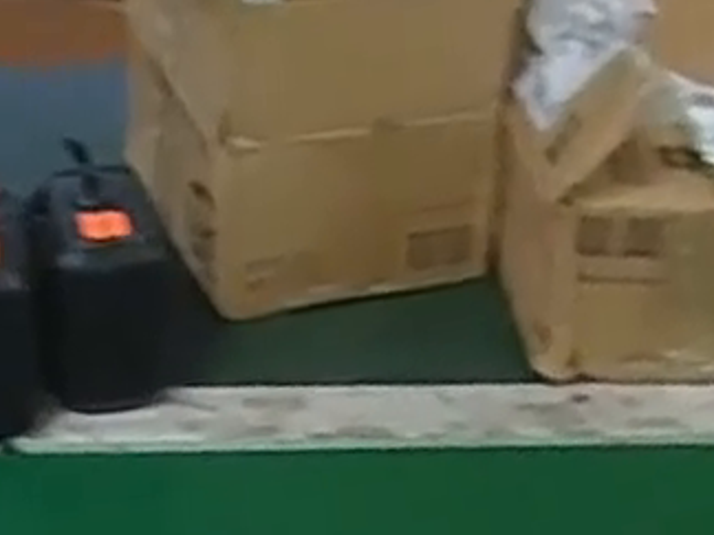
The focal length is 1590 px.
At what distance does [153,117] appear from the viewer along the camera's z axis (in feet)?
2.905

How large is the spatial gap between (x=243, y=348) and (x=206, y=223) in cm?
7.1

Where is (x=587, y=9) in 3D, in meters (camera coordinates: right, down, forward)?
(0.111, -0.125, 0.772)

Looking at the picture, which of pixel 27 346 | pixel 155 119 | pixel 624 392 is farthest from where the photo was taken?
pixel 155 119

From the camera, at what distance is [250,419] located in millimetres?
739

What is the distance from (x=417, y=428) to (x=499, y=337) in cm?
13.2

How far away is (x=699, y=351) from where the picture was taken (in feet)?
2.494

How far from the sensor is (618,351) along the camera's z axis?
2.503 ft

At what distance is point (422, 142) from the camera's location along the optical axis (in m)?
0.812

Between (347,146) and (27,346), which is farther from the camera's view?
(347,146)

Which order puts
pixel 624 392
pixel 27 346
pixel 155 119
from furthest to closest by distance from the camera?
pixel 155 119 → pixel 624 392 → pixel 27 346

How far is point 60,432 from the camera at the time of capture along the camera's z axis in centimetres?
72.6

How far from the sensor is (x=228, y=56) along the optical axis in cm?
79.3

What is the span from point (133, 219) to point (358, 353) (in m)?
0.182

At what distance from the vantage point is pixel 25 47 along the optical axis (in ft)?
7.012

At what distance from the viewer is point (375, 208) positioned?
820 mm

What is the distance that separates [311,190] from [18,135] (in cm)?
35.1

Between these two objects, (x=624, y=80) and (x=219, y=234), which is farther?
(x=219, y=234)

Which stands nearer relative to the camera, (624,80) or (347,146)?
(624,80)

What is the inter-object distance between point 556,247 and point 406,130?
0.112 metres

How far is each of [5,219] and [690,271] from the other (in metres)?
0.316

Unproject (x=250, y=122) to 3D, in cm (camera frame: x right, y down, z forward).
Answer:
(-5.3, -7.2, 78.8)

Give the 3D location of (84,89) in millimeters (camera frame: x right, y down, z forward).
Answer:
(-188, -124, 1090)
